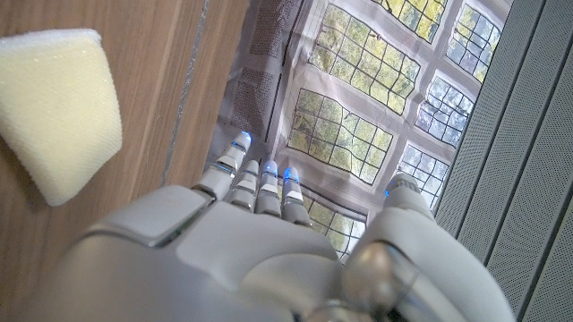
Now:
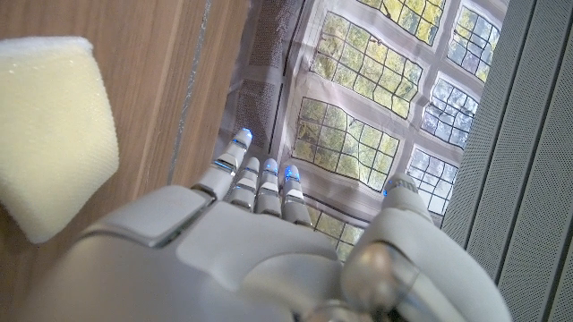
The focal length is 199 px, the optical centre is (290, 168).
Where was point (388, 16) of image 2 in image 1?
[389, 11]
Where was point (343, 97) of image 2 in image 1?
[339, 91]
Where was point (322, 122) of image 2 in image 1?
[318, 114]
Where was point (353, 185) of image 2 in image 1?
[345, 177]
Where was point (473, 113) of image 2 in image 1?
[467, 112]
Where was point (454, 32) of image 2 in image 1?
[454, 31]
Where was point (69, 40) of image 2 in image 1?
[81, 32]
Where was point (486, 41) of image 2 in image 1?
[486, 41]
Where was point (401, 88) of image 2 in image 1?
[398, 84]
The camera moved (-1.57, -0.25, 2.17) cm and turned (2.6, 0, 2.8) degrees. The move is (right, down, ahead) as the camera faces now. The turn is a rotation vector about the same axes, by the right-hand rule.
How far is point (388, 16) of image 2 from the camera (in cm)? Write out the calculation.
Same point in image 1: (389, 11)
Lens distortion: small, but non-square pixels can throw off triangulation
Depth by eye ≈ 57.5 cm
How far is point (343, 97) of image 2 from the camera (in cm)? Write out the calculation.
Same point in image 1: (339, 91)
Lens distortion: small, but non-square pixels can throw off triangulation
Depth by eye ≈ 55.6 cm
